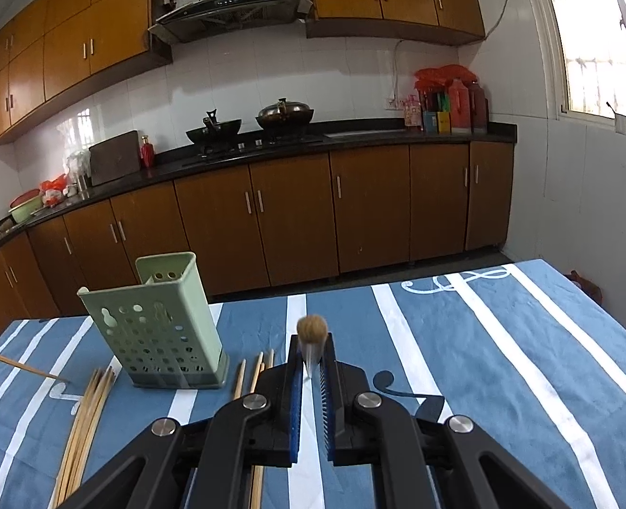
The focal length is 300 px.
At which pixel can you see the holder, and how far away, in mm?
[154,327], 255 mm

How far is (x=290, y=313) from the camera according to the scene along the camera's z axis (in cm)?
41.6

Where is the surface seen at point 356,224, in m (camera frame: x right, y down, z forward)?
(0.221, -0.157, 1.510)

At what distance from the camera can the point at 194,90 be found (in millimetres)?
1590

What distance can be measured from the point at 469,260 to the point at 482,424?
5.572 ft

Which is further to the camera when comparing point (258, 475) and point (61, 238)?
point (61, 238)

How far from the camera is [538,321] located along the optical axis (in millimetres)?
324

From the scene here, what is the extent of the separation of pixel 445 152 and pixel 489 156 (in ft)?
1.04

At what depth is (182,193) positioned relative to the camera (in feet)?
4.31

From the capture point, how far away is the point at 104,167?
1.60m

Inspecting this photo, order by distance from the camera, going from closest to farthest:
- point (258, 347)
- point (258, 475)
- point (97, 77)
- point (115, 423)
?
point (258, 475), point (115, 423), point (258, 347), point (97, 77)

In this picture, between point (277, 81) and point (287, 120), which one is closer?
point (287, 120)

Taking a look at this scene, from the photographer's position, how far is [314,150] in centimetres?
133.1

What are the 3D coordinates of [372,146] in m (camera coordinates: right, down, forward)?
(0.287, -0.526, 1.352)

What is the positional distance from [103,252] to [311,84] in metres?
1.62

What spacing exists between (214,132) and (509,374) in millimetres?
1518

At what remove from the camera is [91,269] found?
1381 mm

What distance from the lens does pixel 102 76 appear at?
47.57 inches
